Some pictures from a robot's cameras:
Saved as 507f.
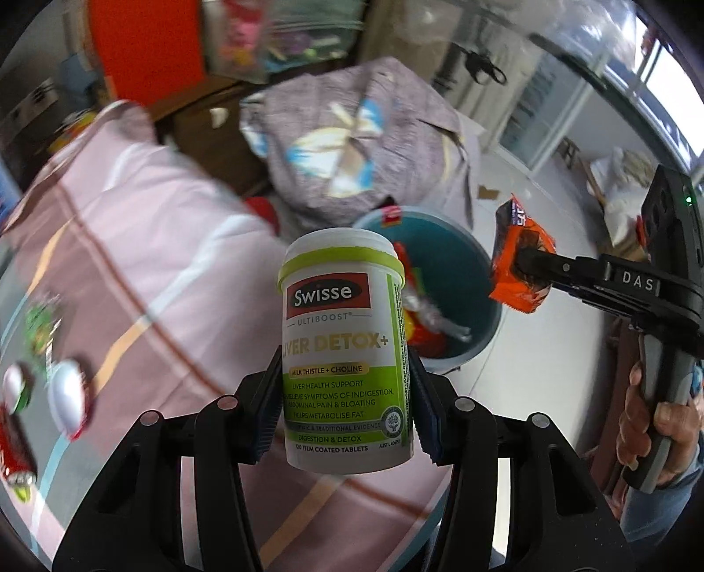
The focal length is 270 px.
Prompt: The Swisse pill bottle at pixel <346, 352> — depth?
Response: roughly 8.3 centimetres

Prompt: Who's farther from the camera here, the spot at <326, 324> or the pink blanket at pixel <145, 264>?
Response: the pink blanket at pixel <145, 264>

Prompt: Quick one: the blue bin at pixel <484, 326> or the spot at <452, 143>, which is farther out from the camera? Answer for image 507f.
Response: the spot at <452, 143>

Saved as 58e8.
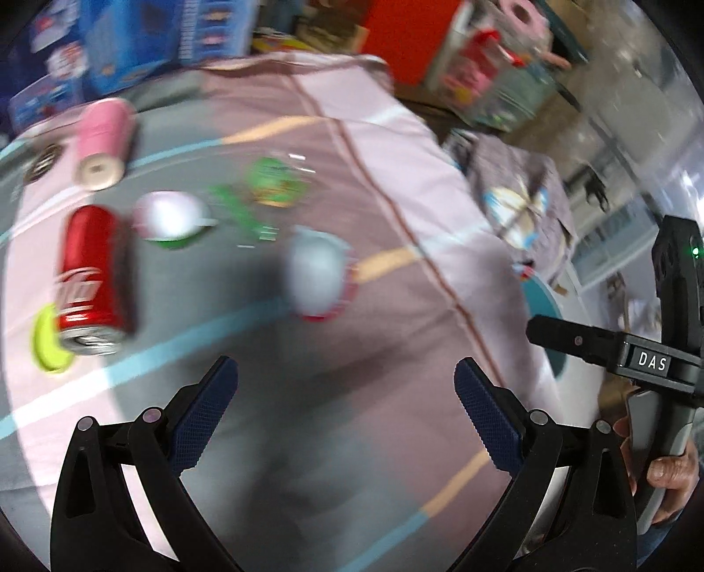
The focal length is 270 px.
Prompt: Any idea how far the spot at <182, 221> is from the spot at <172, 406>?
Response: roughly 15.3 centimetres

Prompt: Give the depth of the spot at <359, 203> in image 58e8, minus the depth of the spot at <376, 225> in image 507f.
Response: -10.8 centimetres

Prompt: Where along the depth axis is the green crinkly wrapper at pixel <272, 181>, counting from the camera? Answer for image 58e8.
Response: roughly 20.6 centimetres

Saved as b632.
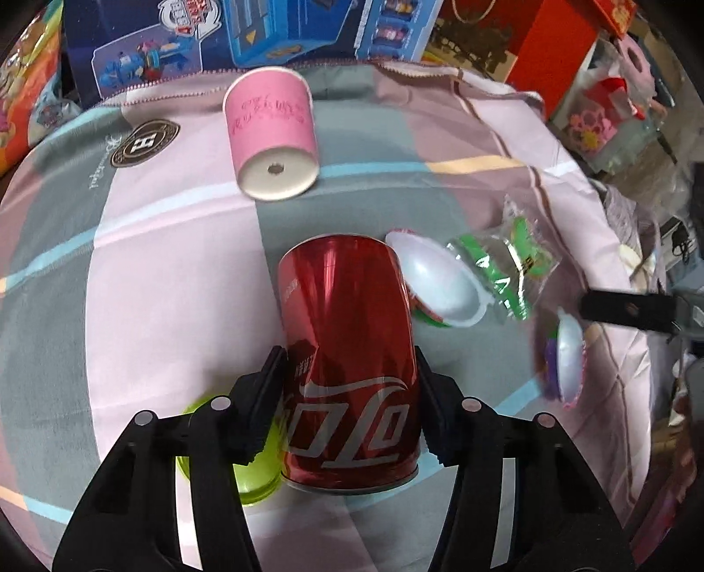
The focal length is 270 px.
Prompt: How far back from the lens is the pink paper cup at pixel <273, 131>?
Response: roughly 13.3 centimetres

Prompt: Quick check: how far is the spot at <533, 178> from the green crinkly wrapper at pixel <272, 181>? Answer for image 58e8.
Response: roughly 56.3 centimetres

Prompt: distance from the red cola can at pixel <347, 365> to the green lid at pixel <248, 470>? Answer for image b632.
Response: roughly 8.1 centimetres

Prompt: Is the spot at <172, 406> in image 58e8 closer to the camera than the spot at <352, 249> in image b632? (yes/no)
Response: yes

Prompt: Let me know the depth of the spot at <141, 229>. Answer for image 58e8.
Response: roughly 15.2 centimetres

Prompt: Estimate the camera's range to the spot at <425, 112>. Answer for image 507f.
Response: roughly 39.3 centimetres

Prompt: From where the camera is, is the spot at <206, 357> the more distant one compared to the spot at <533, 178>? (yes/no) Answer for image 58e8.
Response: no

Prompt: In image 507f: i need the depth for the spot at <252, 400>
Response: roughly 7.6 centimetres

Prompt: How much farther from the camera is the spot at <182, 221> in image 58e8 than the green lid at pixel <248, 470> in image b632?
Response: 7.5 centimetres

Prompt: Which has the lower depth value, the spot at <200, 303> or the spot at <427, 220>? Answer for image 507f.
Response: the spot at <200, 303>

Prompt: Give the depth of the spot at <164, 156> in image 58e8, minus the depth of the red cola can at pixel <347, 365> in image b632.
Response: 13.9 centimetres

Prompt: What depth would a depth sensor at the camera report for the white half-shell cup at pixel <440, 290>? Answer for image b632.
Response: roughly 14.4 centimetres

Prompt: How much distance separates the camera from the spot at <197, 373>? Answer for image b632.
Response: roughly 11.9 centimetres

